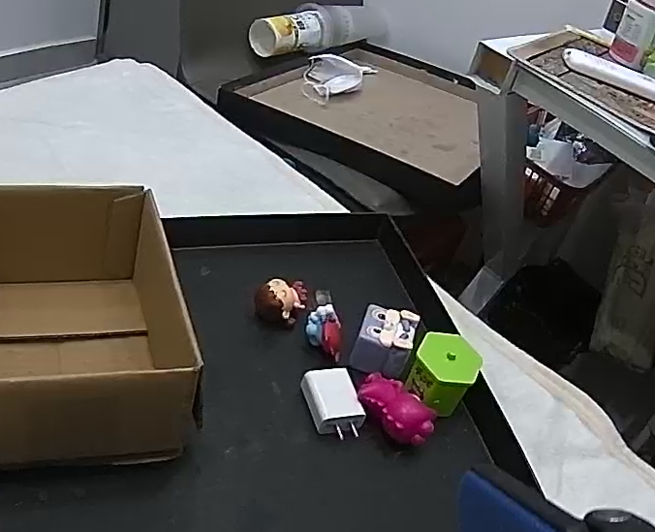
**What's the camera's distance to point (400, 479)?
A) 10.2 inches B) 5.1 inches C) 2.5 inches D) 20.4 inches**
D

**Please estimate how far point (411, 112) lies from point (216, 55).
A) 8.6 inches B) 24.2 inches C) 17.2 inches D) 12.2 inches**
D

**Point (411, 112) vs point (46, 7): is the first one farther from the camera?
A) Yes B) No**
B

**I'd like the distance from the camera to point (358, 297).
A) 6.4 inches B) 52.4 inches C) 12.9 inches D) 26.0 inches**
D

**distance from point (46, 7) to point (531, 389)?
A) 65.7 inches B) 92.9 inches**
A

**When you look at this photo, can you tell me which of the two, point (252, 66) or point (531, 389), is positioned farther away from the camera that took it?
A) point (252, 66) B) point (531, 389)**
A

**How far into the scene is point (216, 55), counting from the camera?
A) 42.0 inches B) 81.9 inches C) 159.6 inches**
A

